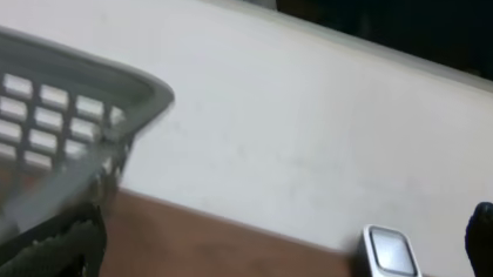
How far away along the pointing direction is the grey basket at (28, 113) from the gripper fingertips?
About 0.241 m.
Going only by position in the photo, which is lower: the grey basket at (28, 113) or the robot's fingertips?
The robot's fingertips are lower in the photo.
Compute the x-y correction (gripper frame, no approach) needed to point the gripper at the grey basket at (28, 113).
You'd move 0.242 m left and 0.107 m down.
